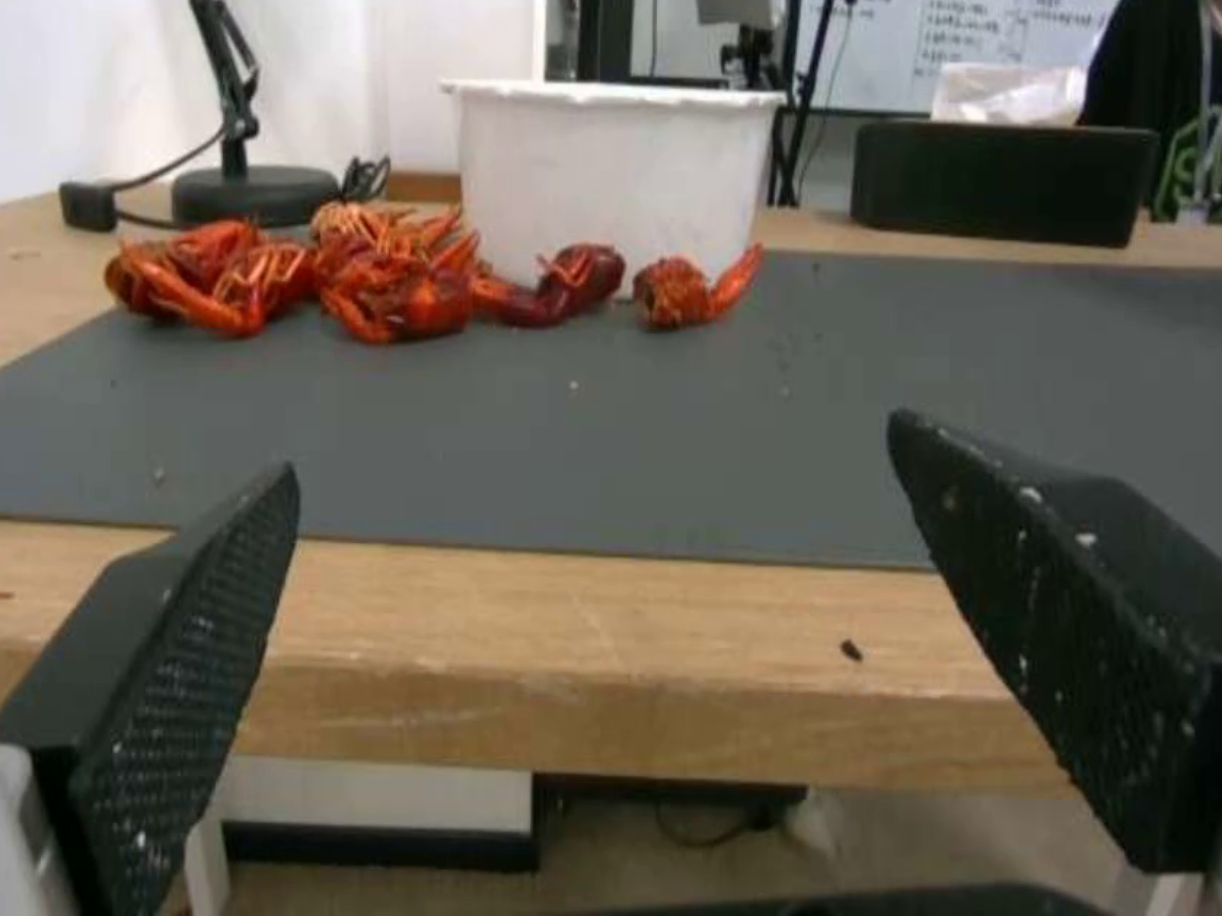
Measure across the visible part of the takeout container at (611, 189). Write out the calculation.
Real span: about 17.7 cm
Opposite edges: (462, 181), (758, 197)
Span in pixels = sqrt((758 - 462)^2 + (197 - 181)^2) = 296 px
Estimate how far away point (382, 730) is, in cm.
16.6
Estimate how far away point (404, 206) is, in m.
0.71
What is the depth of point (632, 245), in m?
0.39
